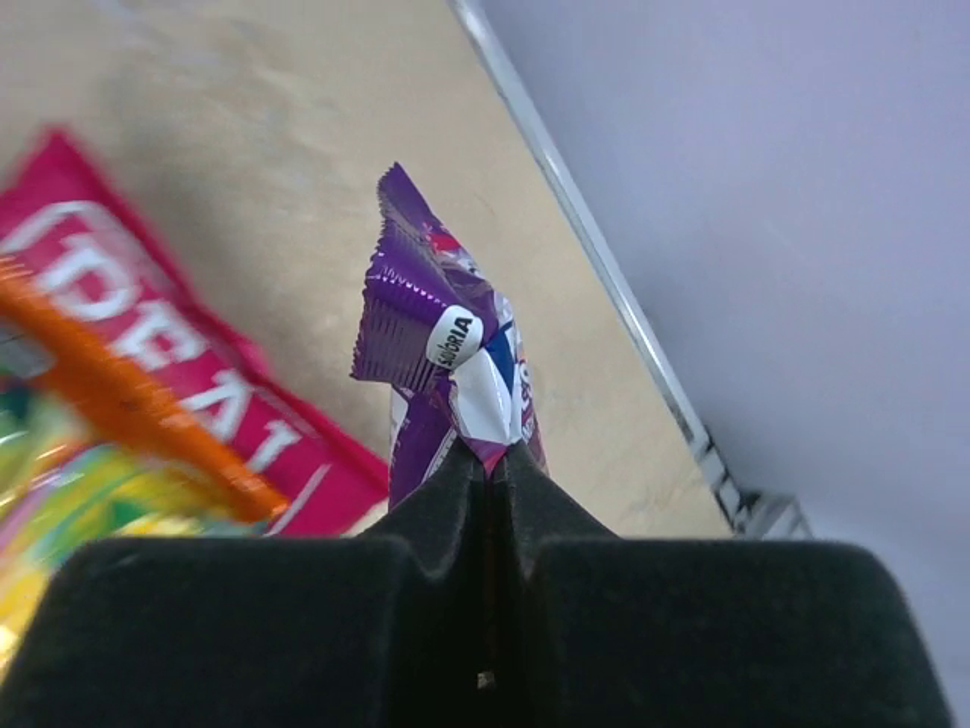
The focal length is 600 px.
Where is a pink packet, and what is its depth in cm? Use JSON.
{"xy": [93, 257], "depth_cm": 20.2}
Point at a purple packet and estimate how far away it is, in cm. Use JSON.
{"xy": [440, 334], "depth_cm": 12.3}
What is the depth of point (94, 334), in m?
0.202
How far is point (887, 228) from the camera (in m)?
0.266
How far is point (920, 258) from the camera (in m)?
0.263
